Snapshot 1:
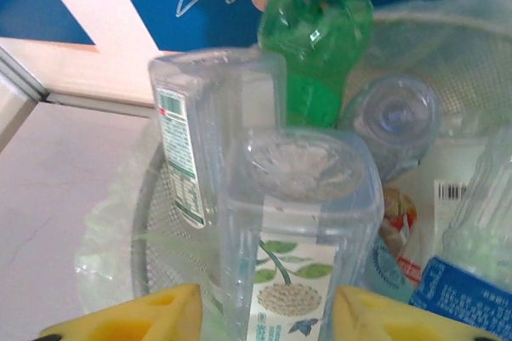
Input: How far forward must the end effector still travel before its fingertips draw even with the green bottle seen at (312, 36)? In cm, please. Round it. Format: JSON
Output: {"result_cm": 12}
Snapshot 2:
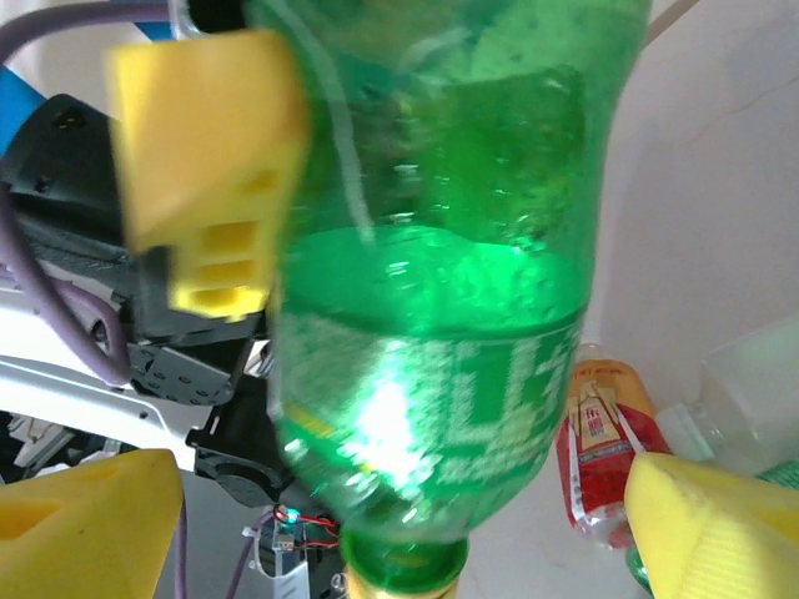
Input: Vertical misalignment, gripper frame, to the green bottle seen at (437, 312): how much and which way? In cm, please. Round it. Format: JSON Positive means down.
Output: {"down_cm": -4}
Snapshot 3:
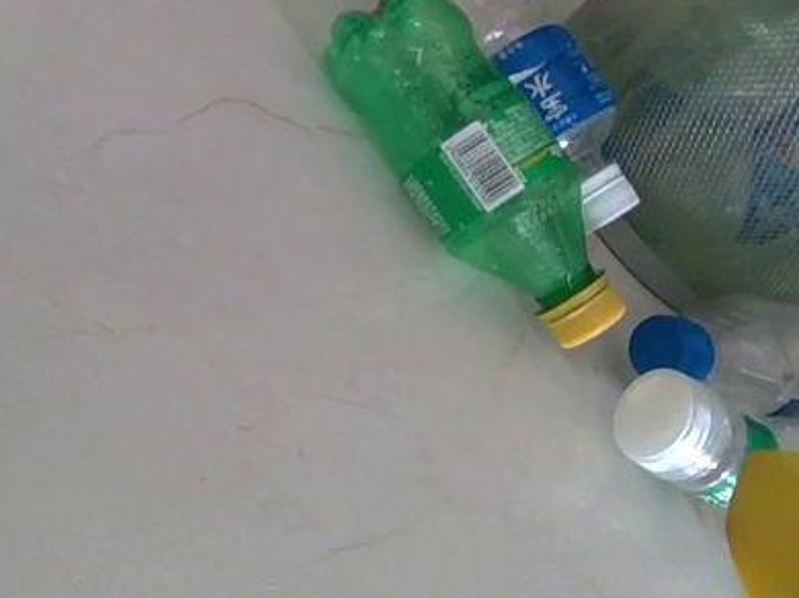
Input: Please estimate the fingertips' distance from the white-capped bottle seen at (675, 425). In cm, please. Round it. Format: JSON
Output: {"result_cm": 25}
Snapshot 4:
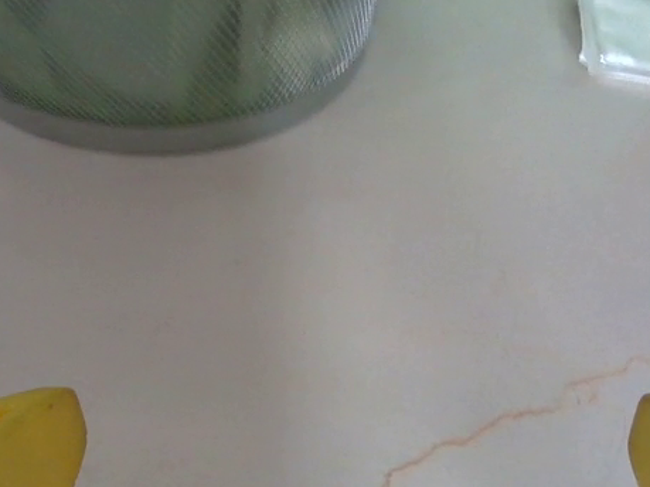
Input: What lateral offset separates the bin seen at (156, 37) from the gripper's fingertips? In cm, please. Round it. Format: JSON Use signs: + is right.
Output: {"right_cm": -7}
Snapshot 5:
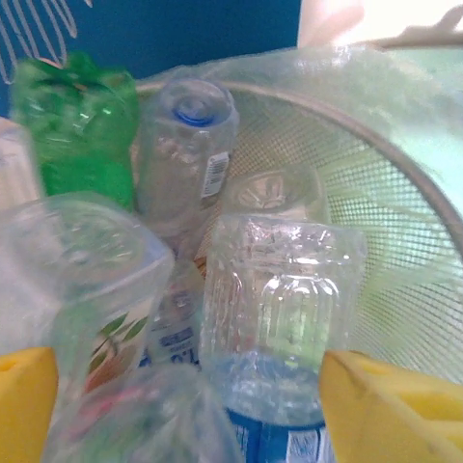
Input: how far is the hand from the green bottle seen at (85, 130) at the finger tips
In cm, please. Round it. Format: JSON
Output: {"result_cm": 12}
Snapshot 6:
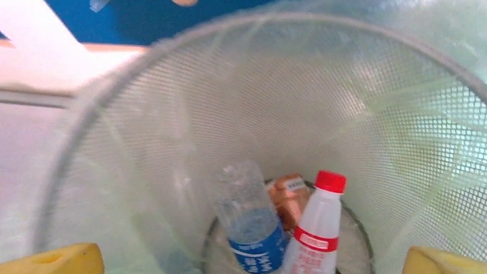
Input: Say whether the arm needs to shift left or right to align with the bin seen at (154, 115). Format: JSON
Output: {"result": "left"}
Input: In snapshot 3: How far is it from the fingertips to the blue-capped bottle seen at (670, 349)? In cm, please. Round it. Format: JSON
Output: {"result_cm": 28}
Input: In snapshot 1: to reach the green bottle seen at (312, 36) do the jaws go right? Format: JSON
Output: {"result": true}
